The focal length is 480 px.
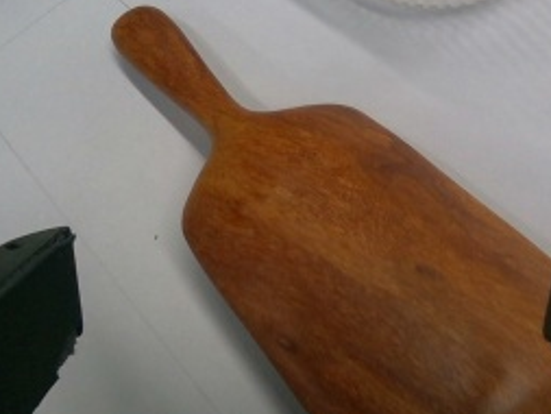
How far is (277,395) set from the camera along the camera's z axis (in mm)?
174

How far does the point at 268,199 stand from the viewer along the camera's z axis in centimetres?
15.6

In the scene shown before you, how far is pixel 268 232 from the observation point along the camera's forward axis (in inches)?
5.95

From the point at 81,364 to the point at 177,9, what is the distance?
180mm

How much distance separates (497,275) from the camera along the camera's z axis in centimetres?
13.2

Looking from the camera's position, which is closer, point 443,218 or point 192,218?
point 443,218

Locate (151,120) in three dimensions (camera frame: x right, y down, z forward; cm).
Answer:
(-5.9, -4.1, 22.5)

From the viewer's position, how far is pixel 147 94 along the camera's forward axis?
0.757 feet

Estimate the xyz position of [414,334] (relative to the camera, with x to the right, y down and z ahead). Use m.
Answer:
(0.037, 0.034, 0.126)

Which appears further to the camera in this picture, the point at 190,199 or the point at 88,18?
the point at 88,18

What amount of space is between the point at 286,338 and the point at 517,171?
12.5 centimetres

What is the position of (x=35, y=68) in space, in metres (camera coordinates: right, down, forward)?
(-0.124, -0.072, 0.244)

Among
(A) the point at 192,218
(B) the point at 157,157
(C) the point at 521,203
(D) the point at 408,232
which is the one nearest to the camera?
(D) the point at 408,232

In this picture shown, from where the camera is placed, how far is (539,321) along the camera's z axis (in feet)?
0.409

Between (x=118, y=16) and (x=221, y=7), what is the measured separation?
0.056m

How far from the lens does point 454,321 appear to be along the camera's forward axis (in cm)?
12.6

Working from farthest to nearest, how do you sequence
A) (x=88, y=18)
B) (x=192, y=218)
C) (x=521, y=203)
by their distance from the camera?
(x=88, y=18)
(x=521, y=203)
(x=192, y=218)

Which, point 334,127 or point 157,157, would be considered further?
point 157,157

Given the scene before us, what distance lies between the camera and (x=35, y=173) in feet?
0.723

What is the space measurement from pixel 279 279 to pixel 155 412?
0.079 m

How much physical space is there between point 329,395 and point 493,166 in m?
0.124

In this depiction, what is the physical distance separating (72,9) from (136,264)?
0.153 meters

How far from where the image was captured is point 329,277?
139mm
